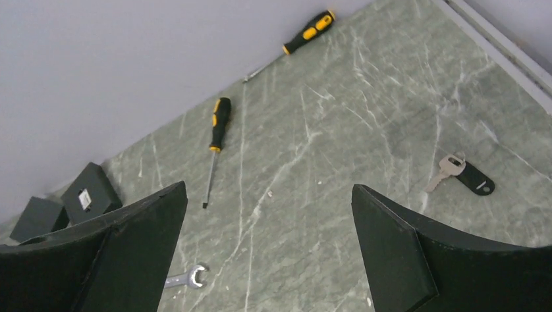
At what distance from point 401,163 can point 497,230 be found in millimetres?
118

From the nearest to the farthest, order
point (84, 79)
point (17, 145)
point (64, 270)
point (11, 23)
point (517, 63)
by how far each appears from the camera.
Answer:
point (64, 270)
point (517, 63)
point (11, 23)
point (84, 79)
point (17, 145)

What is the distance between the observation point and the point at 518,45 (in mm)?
357

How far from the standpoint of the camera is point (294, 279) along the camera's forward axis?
35.5 cm

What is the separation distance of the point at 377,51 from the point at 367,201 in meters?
0.385

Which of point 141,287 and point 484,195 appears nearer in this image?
point 141,287

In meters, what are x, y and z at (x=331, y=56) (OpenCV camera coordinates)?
(0.093, -0.166, 0.475)

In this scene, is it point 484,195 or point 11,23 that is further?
point 11,23

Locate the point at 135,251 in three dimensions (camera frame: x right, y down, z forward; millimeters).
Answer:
(-47, 32, 96)

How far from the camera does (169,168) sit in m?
0.544

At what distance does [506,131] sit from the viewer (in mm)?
314

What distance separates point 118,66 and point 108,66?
1.6cm

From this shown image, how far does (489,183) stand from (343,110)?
0.665 ft

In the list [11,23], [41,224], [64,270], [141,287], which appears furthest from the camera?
[41,224]

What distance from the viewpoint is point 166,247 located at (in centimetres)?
12.2

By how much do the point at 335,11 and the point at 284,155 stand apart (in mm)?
271

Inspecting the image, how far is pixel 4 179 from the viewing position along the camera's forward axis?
0.639m

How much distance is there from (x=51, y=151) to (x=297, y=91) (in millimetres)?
534

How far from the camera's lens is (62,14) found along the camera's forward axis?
0.398 meters

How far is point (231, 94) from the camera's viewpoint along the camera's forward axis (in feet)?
1.806

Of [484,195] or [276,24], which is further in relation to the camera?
[276,24]

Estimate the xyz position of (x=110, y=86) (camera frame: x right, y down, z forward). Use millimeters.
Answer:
(-295, -124, 510)

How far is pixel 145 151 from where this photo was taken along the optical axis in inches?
23.58
